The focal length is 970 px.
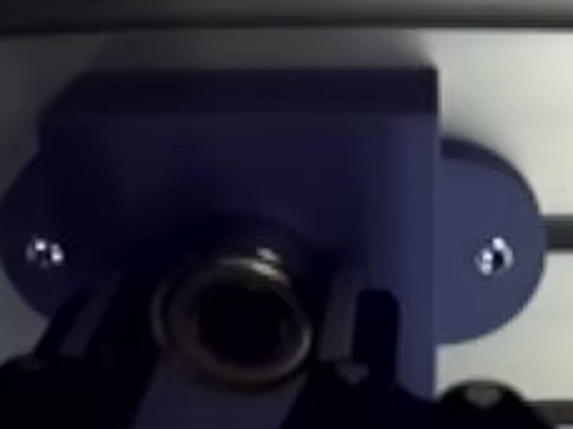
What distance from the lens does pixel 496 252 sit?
196mm

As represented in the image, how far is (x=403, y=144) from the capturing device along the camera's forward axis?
17.0 cm

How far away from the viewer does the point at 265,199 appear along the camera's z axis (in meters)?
0.178

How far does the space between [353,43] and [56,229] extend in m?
0.069

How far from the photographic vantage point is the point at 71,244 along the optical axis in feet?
0.620

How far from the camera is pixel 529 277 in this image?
0.194 m

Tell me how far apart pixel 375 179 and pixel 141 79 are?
5.2 centimetres

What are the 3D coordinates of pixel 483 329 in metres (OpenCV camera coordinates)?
(0.041, 0.024, 0.199)

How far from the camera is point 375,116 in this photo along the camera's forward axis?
0.552 feet

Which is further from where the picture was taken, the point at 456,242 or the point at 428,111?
the point at 456,242

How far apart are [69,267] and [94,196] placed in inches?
0.70

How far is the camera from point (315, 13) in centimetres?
18.9

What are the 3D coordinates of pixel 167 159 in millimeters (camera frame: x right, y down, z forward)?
(-22, -10, 177)

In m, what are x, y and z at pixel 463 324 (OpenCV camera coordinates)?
(0.037, 0.023, 0.199)

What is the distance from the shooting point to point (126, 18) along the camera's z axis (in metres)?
0.195

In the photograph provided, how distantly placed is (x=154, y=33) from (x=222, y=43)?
14mm

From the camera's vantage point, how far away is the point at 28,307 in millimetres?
228

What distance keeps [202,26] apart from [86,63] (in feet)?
0.085

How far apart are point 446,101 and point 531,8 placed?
2.5 cm
